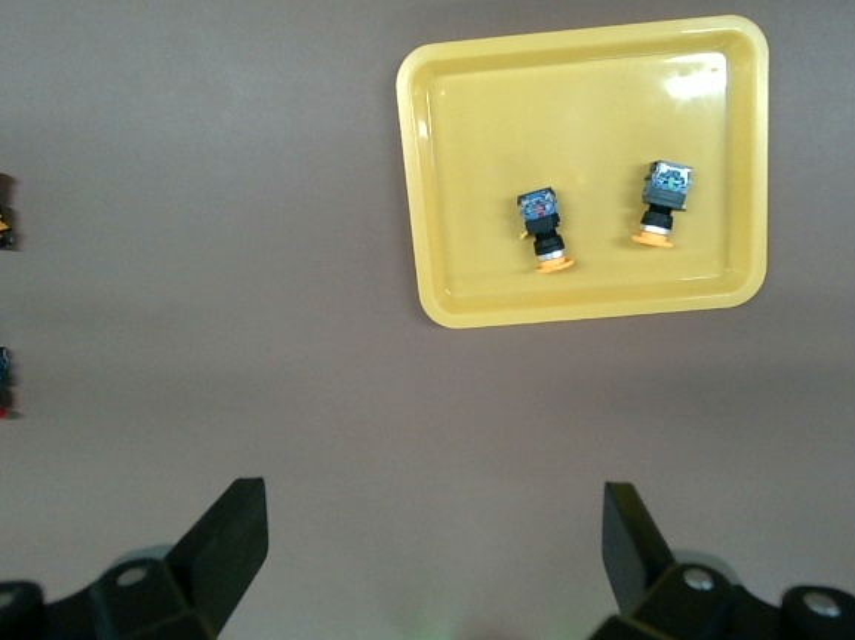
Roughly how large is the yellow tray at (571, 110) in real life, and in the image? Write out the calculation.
Physical span: about 33.5 cm
Edges: (408, 190), (766, 157)
Span in pixels = sqrt((766 - 408)^2 + (190 - 157)^2) = 360 px
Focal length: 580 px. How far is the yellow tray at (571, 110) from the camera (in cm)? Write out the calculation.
Distance = focal length * physical span / span in pixels = 580 * 33.5 / 360 = 54.0 cm
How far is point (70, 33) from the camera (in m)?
0.545
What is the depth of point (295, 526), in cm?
63.9
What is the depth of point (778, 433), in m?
0.598
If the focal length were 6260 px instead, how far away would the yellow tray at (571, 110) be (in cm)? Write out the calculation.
Distance = focal length * physical span / span in pixels = 6260 * 33.5 / 360 = 582.5 cm
